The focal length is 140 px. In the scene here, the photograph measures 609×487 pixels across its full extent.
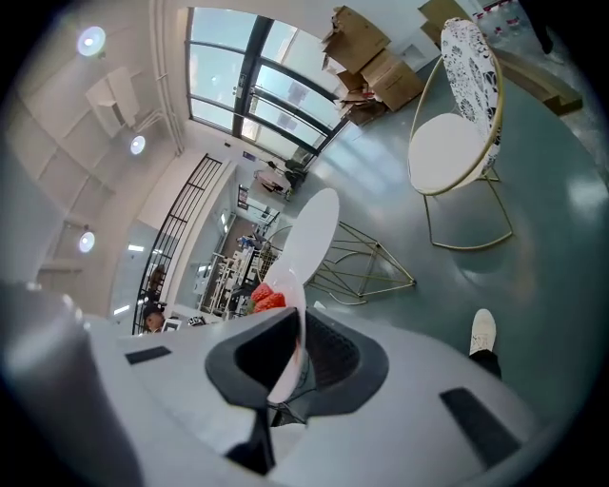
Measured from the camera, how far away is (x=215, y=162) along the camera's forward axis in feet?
14.83

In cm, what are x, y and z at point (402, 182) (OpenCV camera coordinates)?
(84.3, -49.1, 104.3)

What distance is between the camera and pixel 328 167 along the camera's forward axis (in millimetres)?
2783

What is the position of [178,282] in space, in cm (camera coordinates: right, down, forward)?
(-376.6, 129.1, 338.2)

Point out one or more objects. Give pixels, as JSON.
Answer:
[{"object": "table", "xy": [311, 237]}]

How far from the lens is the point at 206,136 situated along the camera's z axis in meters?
3.67

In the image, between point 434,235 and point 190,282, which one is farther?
point 190,282

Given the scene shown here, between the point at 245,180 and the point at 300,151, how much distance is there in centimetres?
273.4

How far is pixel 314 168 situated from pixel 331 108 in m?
1.53

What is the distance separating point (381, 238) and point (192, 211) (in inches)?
205.27

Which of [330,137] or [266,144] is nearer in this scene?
[330,137]

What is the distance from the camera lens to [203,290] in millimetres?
3734

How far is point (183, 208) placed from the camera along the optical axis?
383.3cm

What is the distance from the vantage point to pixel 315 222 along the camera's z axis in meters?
0.64

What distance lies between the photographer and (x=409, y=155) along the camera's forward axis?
0.51m

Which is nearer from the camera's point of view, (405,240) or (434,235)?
(434,235)

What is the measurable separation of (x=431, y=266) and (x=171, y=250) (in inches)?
223.39

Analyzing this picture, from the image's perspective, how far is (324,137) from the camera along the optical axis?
10.748 ft
